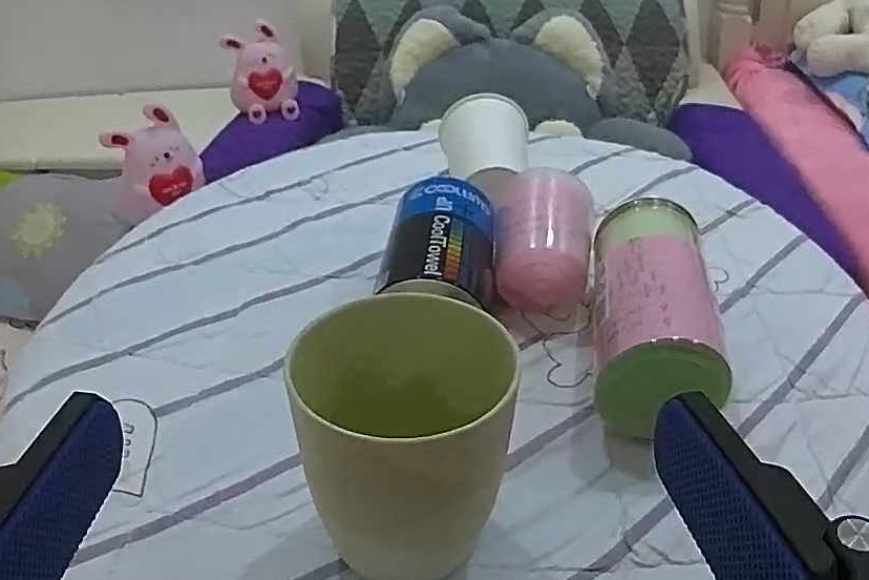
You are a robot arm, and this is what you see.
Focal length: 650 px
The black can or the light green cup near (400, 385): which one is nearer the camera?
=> the light green cup
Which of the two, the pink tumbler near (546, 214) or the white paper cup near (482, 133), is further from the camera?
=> the white paper cup
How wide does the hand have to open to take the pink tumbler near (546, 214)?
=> approx. 0.054 m
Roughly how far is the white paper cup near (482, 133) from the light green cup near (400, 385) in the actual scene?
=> approx. 0.258 m
